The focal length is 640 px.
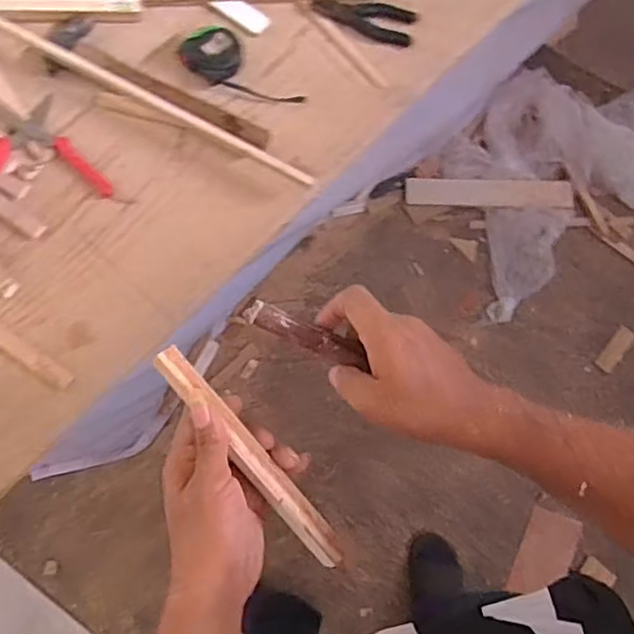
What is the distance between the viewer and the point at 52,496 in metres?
1.537

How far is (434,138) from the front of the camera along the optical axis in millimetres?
1701

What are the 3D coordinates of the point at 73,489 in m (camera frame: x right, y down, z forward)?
(-0.570, 0.409, 1.541)

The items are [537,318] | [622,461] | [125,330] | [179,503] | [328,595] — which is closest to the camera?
[622,461]

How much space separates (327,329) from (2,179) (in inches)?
22.01

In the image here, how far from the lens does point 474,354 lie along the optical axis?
1.613 meters

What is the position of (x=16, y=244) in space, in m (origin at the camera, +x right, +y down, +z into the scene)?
(-0.371, -0.088, 0.828)

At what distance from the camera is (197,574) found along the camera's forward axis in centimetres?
43.2

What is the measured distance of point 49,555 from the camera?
1.513 meters

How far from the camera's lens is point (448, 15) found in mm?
934

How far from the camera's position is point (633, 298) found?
1.664 metres

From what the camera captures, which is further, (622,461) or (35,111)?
(35,111)

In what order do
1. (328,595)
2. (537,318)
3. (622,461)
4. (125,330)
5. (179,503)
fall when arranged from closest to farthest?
(622,461) < (179,503) < (125,330) < (328,595) < (537,318)

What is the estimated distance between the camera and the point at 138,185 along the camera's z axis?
86.3 centimetres

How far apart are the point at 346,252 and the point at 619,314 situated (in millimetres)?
740

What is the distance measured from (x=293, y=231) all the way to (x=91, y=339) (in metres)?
0.899

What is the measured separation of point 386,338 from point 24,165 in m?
0.616

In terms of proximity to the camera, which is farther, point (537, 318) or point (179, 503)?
point (537, 318)

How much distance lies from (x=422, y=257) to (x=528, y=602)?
113.0 centimetres

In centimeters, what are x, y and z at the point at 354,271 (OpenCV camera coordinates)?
(10.0, -11.7, 166.6)

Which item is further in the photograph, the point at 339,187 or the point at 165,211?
the point at 339,187

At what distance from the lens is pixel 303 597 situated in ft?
4.451

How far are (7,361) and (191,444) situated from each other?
42.1 centimetres
